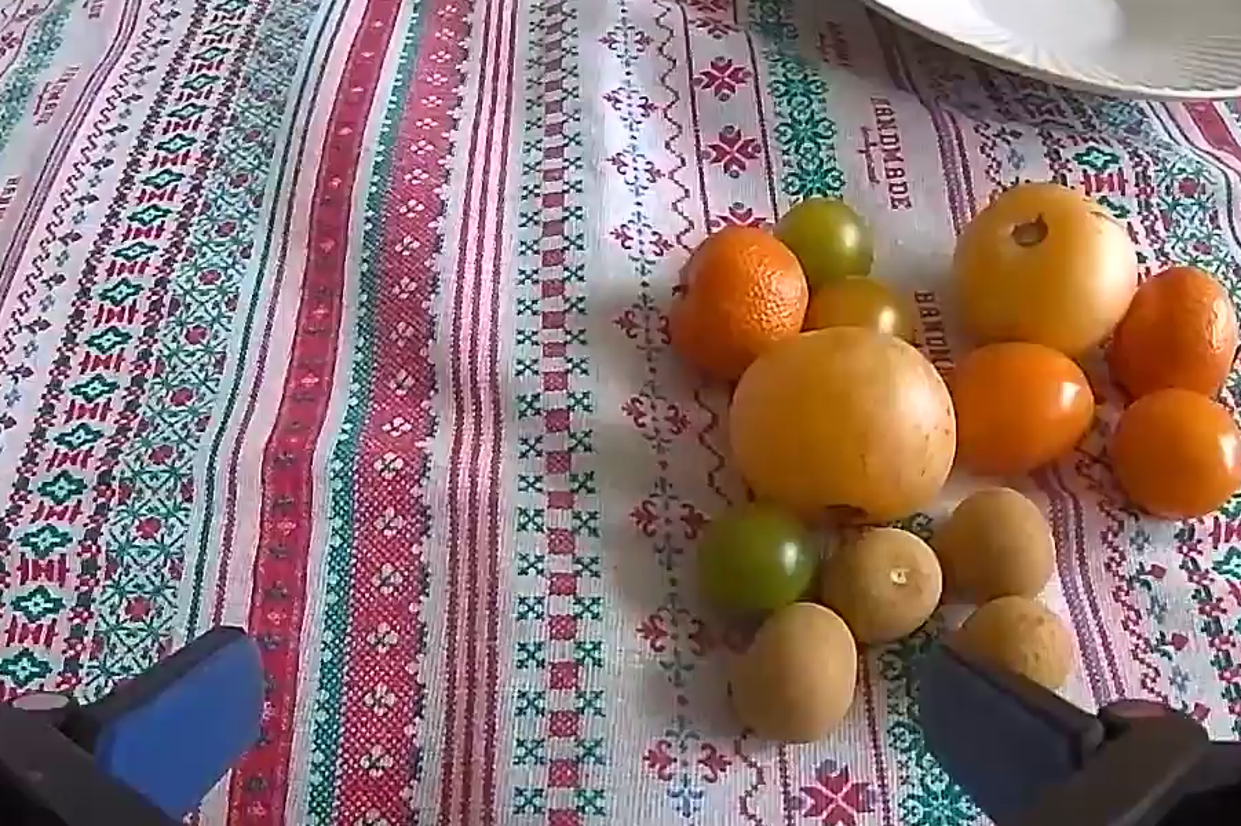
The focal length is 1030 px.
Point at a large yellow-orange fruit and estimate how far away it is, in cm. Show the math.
Location: (840, 416)
Edges: (730, 411), (955, 432)
Apparent size = sqrt((955 - 730)^2 + (432 - 411)^2) = 226 px
True size: about 5.0 cm
Distance = focal length * true size / apparent size = 1030 * 5.0 / 226 = 22.8 cm
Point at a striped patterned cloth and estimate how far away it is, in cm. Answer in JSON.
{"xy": [244, 280], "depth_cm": 29.3}
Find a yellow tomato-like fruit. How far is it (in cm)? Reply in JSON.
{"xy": [1047, 262], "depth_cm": 24.0}
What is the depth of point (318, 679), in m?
0.221
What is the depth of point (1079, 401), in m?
0.230
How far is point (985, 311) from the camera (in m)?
0.252
